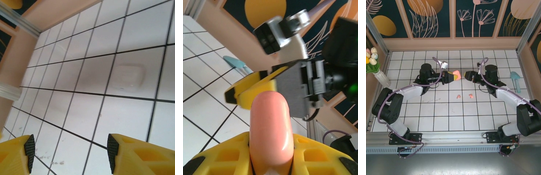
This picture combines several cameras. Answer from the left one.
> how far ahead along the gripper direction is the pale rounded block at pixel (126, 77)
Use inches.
7.0 in from the fingertips.
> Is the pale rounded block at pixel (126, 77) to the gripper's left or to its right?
Right!
